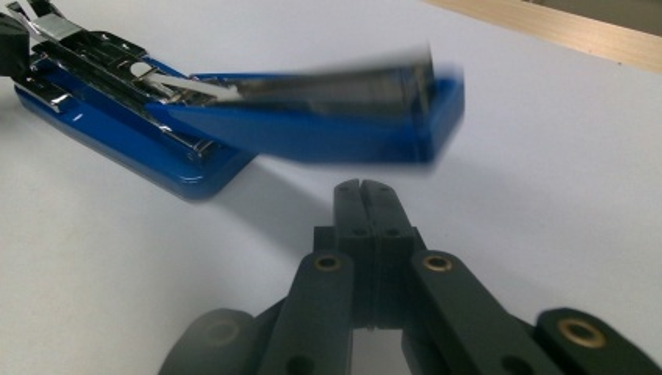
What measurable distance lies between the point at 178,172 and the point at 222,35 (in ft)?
0.399

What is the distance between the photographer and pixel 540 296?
4.58 inches

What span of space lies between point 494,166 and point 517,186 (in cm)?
1.3

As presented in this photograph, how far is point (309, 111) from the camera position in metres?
0.076

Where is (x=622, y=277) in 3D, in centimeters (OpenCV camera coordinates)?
(10.5, 3.2, 12.1)

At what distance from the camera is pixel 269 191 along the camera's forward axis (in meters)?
0.142

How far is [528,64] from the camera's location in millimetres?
198

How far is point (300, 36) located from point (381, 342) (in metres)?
0.184

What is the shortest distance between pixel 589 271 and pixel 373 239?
97mm

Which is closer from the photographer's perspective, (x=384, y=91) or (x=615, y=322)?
(x=384, y=91)

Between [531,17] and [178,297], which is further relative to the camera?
[531,17]

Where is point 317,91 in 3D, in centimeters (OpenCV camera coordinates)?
(-0.3, -2.1, 7.5)

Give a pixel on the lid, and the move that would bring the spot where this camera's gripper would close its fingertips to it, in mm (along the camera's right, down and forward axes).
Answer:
[328,110], offset (-9, -25, -39)

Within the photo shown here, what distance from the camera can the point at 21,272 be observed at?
12.0 centimetres

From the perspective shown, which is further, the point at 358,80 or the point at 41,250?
the point at 41,250

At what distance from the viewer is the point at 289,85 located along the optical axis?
0.080 metres

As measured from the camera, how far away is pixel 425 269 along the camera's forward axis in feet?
0.225

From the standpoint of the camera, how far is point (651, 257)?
0.411 ft
